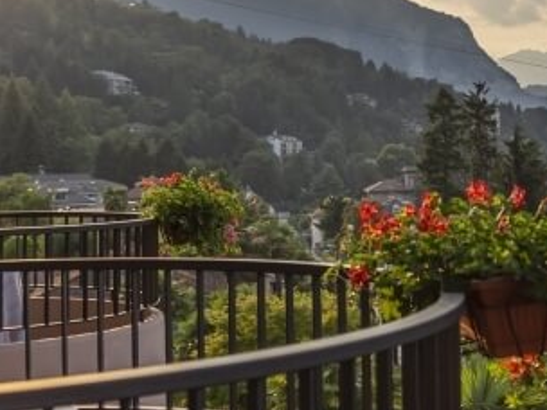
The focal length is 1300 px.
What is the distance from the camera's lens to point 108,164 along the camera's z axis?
4510cm

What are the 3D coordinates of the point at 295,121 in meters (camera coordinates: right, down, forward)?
(0.91, -3.37, 52.72)

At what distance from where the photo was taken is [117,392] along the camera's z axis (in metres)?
2.09

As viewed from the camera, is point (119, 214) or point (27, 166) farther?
point (27, 166)

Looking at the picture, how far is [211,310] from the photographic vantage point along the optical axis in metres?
28.8

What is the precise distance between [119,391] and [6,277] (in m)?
5.25

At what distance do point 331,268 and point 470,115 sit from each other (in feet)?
147

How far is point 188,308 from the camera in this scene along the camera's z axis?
29606mm

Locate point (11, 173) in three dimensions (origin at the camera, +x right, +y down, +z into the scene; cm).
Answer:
(-821, -103, 4252)

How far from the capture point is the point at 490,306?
353 centimetres

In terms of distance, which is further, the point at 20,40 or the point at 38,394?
the point at 20,40

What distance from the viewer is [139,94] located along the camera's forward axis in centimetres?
4944

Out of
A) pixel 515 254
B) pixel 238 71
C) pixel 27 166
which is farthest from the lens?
pixel 238 71

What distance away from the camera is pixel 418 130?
182 feet

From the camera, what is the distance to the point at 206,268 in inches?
183

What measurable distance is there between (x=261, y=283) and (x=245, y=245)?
97.1 ft

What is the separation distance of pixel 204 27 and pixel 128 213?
47743 mm

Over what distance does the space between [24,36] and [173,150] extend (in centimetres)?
662

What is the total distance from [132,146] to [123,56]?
6.09 metres

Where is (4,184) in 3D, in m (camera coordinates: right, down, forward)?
(-7.03, -0.57, 35.46)

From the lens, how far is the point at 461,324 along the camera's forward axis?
3.57 meters

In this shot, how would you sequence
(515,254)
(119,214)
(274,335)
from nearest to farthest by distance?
(515,254), (119,214), (274,335)

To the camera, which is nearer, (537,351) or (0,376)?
(537,351)
